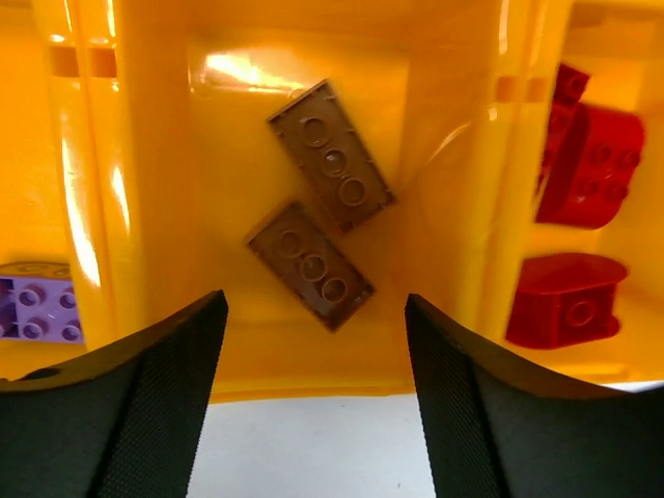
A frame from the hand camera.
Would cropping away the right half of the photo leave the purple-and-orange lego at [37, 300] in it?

Yes.

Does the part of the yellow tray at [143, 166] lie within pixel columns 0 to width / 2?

Yes.

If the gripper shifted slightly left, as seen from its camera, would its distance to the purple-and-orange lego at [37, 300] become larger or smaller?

Smaller.

